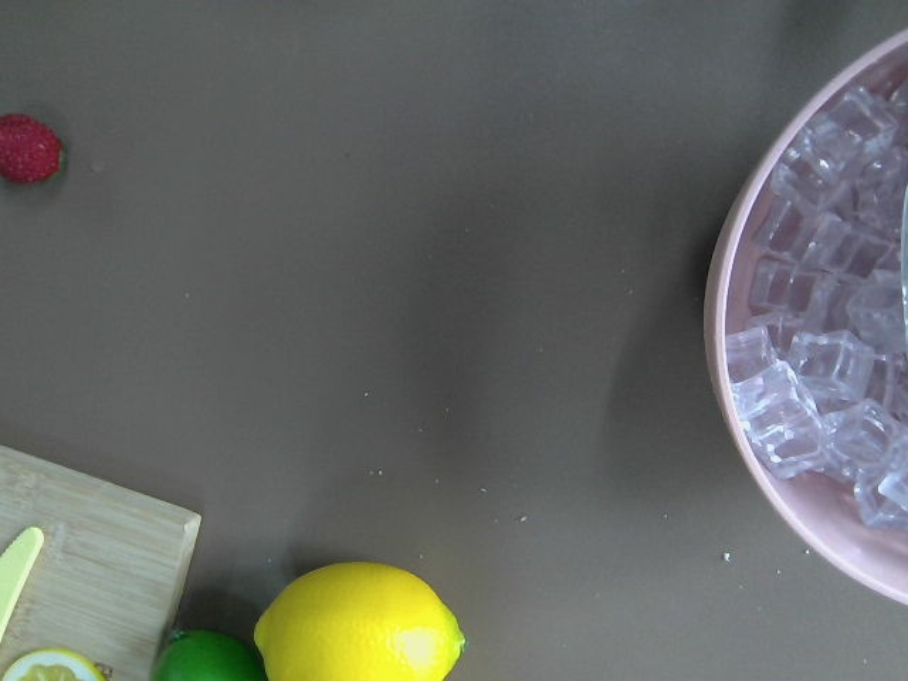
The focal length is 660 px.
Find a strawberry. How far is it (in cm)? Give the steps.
Location: (29, 149)
Edges: (32, 117), (32, 183)
Size in the image = 183 − 117 = 66 px
Real size ≈ 3.1 cm
Depth = focal length × real size / size in the image = 660 × 3.1 / 66 = 31.0 cm
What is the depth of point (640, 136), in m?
0.302
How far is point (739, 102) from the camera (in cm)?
29.7
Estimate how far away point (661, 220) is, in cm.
30.5
